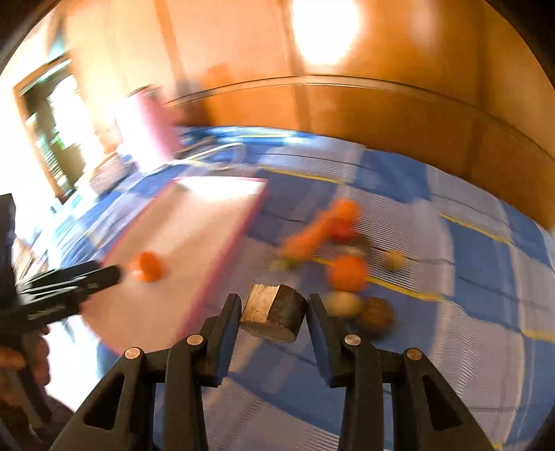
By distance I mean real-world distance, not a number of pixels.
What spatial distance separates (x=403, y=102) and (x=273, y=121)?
1.013ft

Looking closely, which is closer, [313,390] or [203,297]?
[313,390]

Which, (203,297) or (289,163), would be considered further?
(289,163)

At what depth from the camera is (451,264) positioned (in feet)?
0.60

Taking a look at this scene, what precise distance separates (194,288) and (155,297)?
5.5cm

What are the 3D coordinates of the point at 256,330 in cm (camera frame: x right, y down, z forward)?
(-0.9, 4.9, 11.1)

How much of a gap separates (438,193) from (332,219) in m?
0.22

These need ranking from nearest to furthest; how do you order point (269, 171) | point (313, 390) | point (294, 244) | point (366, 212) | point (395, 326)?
point (313, 390), point (395, 326), point (294, 244), point (366, 212), point (269, 171)

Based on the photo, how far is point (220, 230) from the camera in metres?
0.29

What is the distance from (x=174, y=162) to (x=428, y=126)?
1.977 feet

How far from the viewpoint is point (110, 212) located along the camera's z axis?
0.41 metres

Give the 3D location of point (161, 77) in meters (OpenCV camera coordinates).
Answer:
(-0.374, -0.550, 0.480)

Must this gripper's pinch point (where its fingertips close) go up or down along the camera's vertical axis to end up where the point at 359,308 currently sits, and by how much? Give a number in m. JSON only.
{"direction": "down", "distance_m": 0.024}

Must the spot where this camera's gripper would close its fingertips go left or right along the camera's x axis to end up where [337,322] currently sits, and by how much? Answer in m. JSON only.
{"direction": "right", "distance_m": 0.029}

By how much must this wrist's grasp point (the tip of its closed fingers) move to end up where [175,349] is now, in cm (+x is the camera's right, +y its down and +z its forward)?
(-3.8, 0.4, -6.1)

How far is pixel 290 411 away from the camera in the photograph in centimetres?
13.6

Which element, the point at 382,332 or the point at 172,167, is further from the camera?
the point at 172,167

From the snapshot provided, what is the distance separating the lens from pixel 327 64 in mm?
305

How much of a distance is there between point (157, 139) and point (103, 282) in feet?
1.46

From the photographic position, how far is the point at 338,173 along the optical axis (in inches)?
13.38

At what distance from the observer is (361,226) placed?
0.876ft

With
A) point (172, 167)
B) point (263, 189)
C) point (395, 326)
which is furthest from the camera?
point (172, 167)

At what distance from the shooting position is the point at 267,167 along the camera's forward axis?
0.40 metres

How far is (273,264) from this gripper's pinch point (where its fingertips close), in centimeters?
11.8

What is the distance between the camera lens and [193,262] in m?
0.26

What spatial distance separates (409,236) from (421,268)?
52mm

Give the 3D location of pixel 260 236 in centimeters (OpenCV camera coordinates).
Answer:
(-1.6, -0.8, 28.1)
